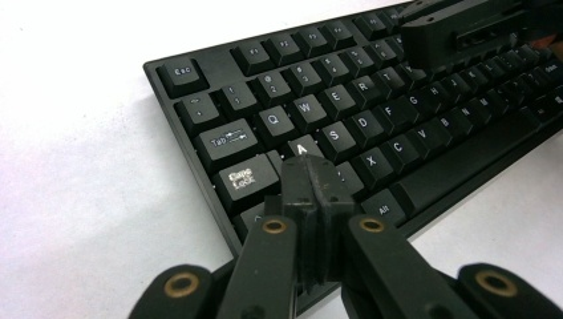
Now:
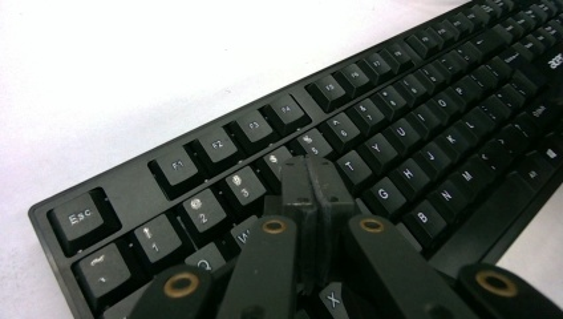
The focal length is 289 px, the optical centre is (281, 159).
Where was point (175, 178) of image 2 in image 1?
[253, 60]
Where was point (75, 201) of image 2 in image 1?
[178, 62]
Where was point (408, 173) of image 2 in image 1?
[434, 91]
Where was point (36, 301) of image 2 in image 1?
[138, 138]
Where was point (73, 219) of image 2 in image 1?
[177, 72]
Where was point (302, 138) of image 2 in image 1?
[350, 52]
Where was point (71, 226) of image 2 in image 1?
[176, 76]
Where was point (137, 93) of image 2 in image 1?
[213, 15]
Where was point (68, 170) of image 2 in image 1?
hidden
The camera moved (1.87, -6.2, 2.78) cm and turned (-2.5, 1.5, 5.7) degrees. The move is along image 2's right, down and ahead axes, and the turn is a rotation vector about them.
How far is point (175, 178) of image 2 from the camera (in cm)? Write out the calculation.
In image 1: (253, 60)
Lens distortion: small
Without the rotation = (253, 60) rotated by (2.5, -1.5, -5.7) degrees = (234, 49)
Shift in y = 49 - 178 = -129 px
Pixels from centre = 49 - 159 = -110 px
Depth = (focal length · move down - pixels from centre · move ahead) / shift = (289 · (-6.2) - (-110) · 2.78) / (-129) = (-1791.8 - (-305.8)) / (-129) = -1486 / (-129) = 11.5 cm
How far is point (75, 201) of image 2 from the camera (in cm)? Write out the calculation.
In image 1: (178, 62)
Lens distortion: small
Without the rotation = (178, 62) rotated by (2.5, -1.5, -5.7) degrees = (158, 58)
Shift in y = 58 - 201 = -143 px
Pixels from centre = 58 - 159 = -101 px
Depth = (focal length · move down - pixels from centre · move ahead) / shift = (289 · (-6.2) - (-101) · 2.78) / (-143) = (-1791.8 - (-280.78)) / (-143) = -1511.02 / (-143) = 10.6 cm
